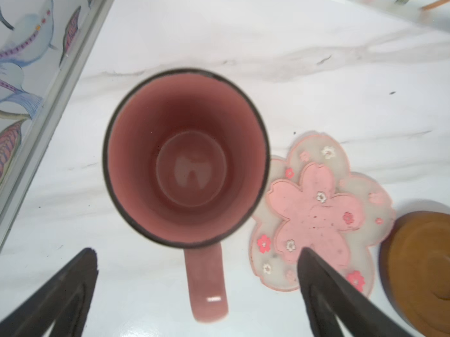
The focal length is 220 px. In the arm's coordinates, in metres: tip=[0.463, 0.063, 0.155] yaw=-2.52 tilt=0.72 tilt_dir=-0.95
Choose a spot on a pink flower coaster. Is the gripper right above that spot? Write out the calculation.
Pink flower coaster: at (316, 215)
Where the gripper would land: (195, 254)
Gap right in the picture ≈ 0.127 m
Gap up in the picture ≈ 0.010 m
Picture right, in the arm's axes = (cos(yaw), sin(yaw)) = (cos(-2.52), sin(-2.52)) = (-0.813, -0.582)
Picture up, in the arm's axes = (-sin(yaw), cos(yaw)) = (0.582, -0.813)
Move = gap right × picture right + gap up × picture up = 0.127 × (-0.813, -0.582) + 0.010 × (0.582, -0.813) = (-0.097, -0.082) m
Target = tip + move = (0.463, 0.063) + (-0.097, -0.082) = (0.366, -0.019) m
Length of the move = √((-0.097)² + (-0.082)²) = 0.127 m
Lined up (within 0.02 m)? 0.127 ≥ 0.02, so no
